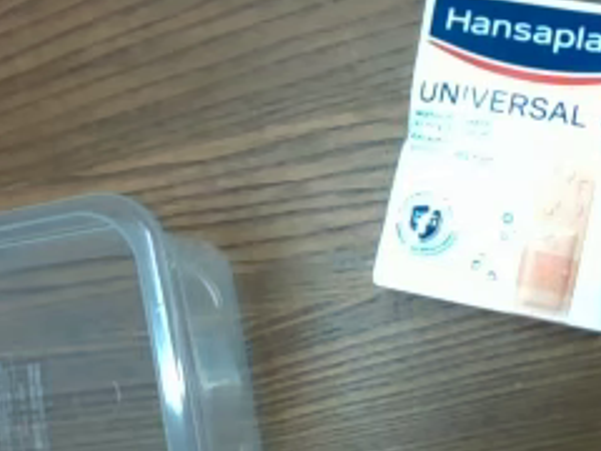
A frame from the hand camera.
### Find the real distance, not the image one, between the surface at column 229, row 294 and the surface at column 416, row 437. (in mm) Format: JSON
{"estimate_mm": 91}

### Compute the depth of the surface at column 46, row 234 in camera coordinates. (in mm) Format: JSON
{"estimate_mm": 239}

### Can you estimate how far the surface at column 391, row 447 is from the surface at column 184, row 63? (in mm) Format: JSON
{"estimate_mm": 174}

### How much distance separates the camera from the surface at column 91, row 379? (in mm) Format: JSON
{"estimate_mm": 335}

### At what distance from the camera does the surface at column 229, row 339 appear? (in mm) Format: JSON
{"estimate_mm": 311}

